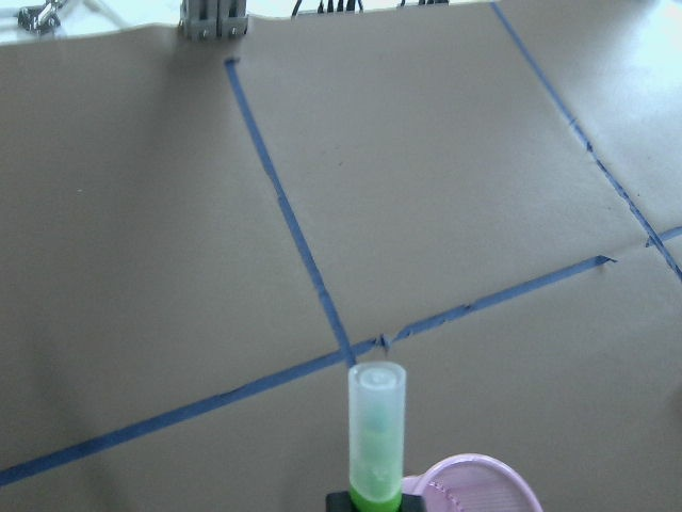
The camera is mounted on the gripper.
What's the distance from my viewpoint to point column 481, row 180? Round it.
roughly 21 in

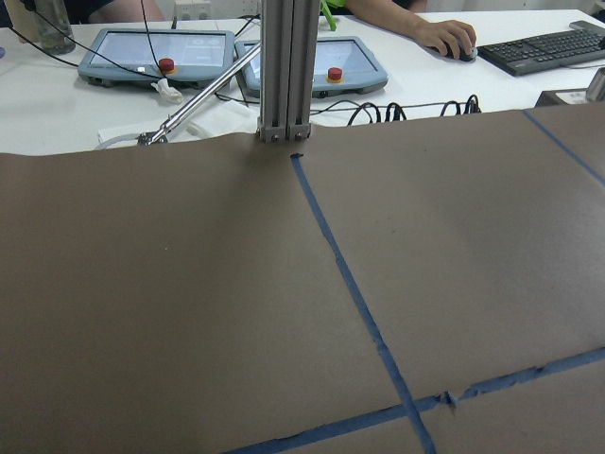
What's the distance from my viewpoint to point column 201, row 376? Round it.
roughly 14 in

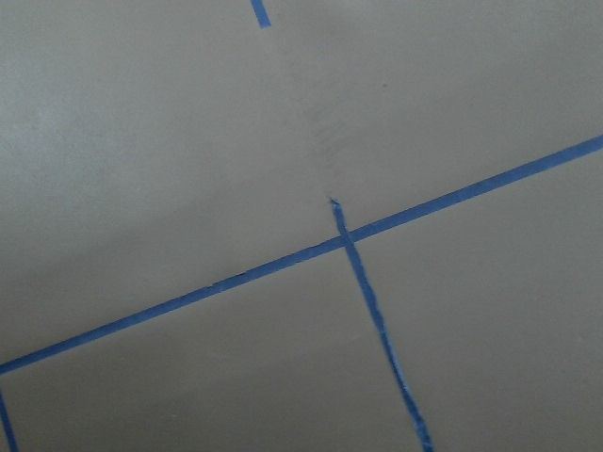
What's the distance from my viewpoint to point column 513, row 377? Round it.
roughly 14 in

